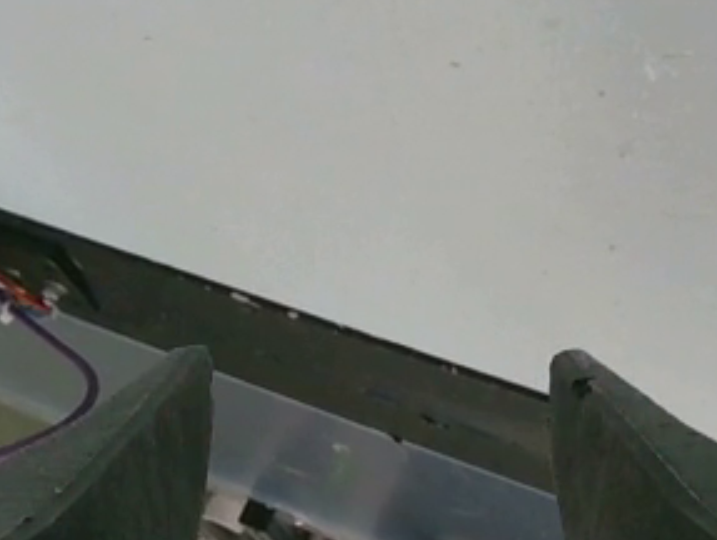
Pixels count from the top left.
depth reading for pixel 323,61 (cm): 26.5
depth reading for pixel 153,101 (cm): 32.4
camera range to pixel 328,513 (cm): 83.0
depth at pixel 430,526 (cm): 70.4
closer to viewer pixel 585,458 vs pixel 218,93: pixel 585,458
camera-to-pixel 323,183 distance (cm): 32.7
